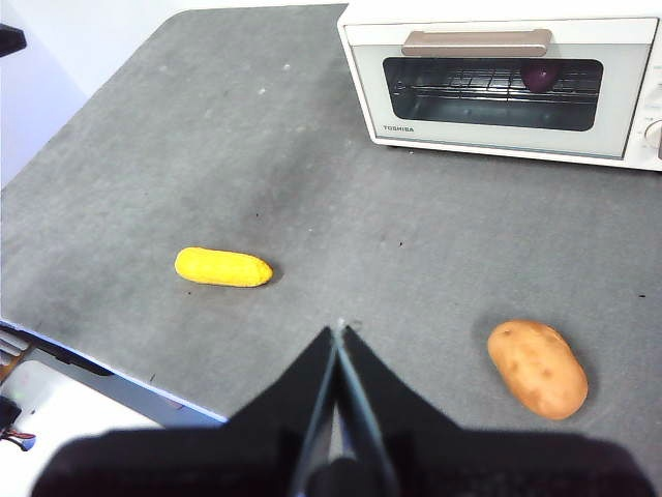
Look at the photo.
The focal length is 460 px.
**Question:** For a 14 cm opening, is the potato @ <532, 356> narrow enough?
**Answer:** yes

**Question:** Tell me how far into the scene the potato @ <532, 356> sits, measured from the camera. A rough figure will do.
**Answer:** 39 cm

